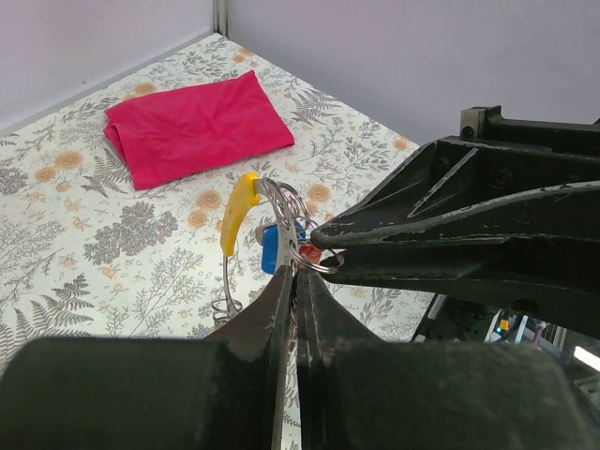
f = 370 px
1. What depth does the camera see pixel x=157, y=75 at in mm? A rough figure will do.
It's about 735 mm away.
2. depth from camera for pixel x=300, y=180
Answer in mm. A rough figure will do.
Approximately 632 mm.
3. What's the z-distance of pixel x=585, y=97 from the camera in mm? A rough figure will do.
It's roughly 564 mm from the lens.
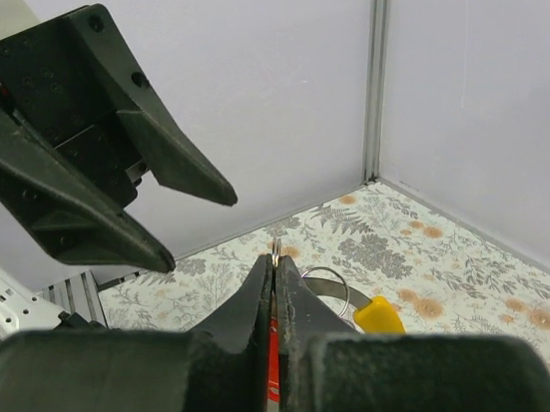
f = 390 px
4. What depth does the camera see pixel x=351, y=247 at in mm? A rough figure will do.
It's about 787 mm away.
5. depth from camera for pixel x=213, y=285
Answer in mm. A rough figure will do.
Approximately 724 mm.
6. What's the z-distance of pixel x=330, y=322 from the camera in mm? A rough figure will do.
It's roughly 83 mm from the lens.
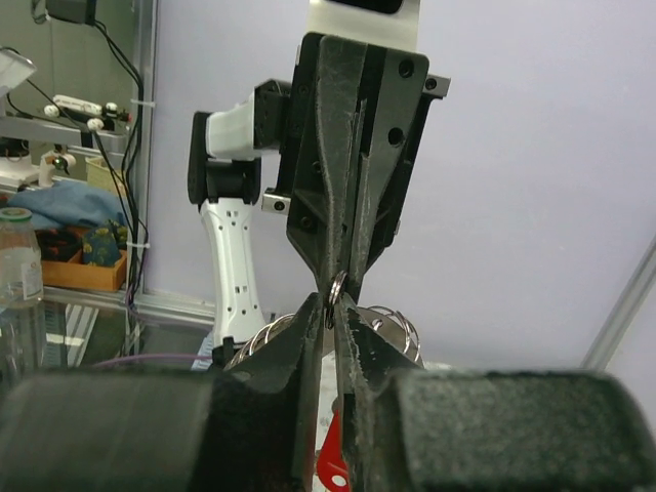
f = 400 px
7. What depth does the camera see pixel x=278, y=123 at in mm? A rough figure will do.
It's about 316 mm away.
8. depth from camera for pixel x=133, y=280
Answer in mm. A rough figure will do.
Approximately 780 mm.
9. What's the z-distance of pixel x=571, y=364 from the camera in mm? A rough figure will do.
It's roughly 926 mm from the lens.
